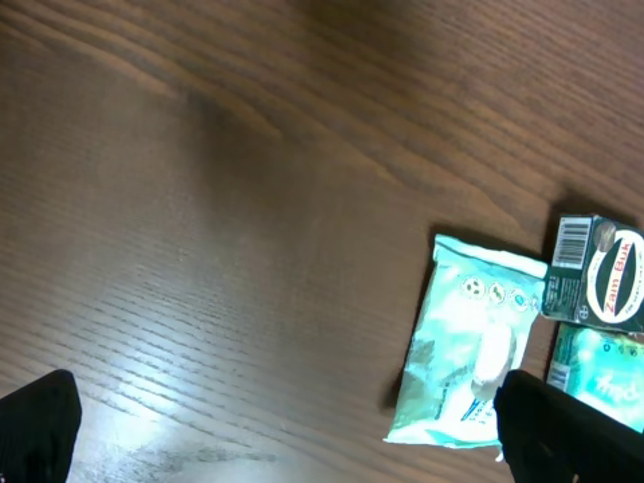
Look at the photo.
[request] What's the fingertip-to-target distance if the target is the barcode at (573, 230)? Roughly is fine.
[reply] I estimate 0.24 metres.
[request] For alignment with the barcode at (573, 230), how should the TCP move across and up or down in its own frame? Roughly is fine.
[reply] The sideways and vertical offset from the gripper's axis to the barcode at (573, 230) is 0.17 metres right and 0.04 metres down.
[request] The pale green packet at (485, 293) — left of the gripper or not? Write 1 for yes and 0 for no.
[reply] 0
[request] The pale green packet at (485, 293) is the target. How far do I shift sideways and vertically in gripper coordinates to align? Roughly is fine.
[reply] It's 0.11 metres right and 0.06 metres down in the gripper's frame.
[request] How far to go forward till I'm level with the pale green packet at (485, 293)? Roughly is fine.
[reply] Approx. 0.14 metres.
